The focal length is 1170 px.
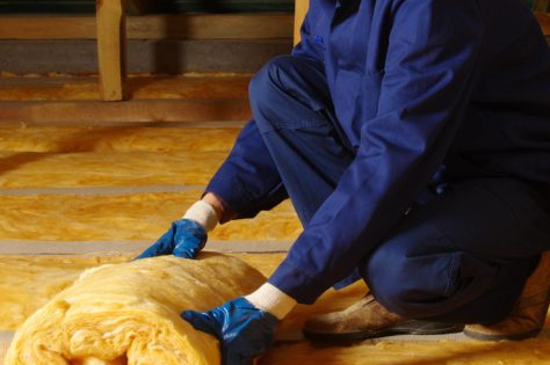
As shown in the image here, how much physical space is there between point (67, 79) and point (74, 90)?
15.5 inches

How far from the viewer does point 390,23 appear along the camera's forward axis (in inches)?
81.9

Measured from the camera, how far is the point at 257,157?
8.23ft

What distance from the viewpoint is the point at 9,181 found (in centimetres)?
377

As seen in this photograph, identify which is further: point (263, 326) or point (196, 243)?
point (196, 243)

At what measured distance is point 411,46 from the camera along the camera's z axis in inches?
77.6

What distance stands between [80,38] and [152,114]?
1.17 m

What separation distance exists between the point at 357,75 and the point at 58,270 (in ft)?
3.04

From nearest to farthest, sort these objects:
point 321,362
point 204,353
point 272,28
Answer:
point 204,353, point 321,362, point 272,28

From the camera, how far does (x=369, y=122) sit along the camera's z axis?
1.96 meters

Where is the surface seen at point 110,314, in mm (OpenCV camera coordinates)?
(-257, 208, 1884)

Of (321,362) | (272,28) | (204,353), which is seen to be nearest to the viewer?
(204,353)

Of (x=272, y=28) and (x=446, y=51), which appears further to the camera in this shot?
(x=272, y=28)

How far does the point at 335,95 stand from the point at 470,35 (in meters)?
0.39

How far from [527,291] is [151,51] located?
3.99 m

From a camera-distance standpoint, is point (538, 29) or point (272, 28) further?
point (272, 28)

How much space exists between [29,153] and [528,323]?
234 cm

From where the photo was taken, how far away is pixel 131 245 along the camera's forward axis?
2.94 meters

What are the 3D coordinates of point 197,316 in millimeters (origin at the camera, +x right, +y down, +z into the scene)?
(-125, 220, 1944)

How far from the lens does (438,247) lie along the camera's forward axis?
2.08 meters

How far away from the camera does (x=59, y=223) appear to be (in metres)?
3.20

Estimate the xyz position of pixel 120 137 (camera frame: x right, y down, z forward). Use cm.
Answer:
(-58, -17, 448)

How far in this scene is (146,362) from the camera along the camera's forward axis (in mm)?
1886
